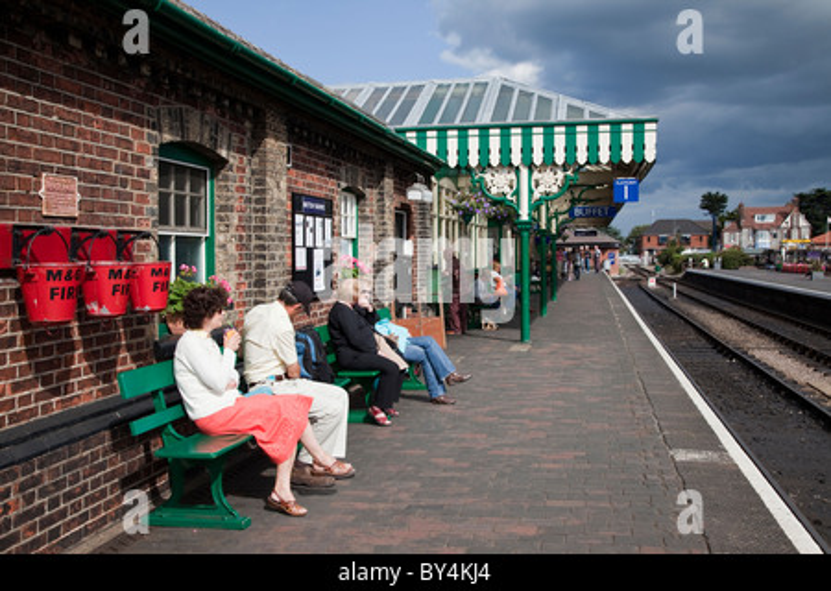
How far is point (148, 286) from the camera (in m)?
4.582
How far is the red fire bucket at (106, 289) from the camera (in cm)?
427.7
